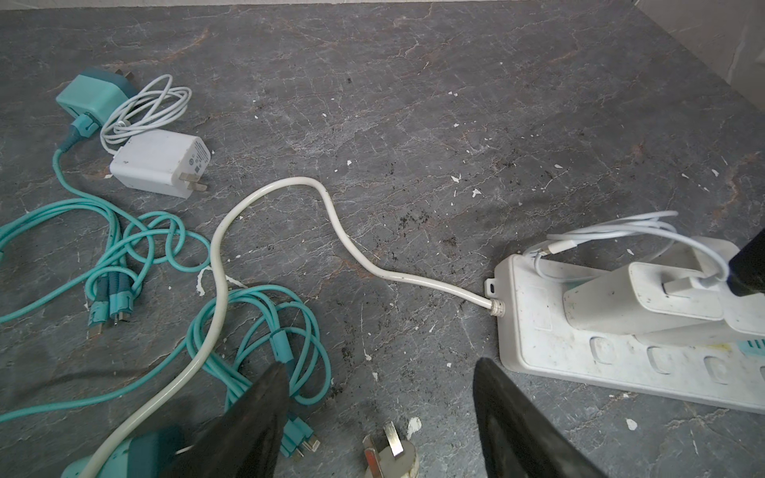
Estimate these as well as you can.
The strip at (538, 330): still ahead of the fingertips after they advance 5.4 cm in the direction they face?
yes
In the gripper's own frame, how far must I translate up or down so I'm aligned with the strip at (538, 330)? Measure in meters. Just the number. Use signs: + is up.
-0.059
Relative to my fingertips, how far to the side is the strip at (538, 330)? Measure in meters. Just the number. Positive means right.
0.111
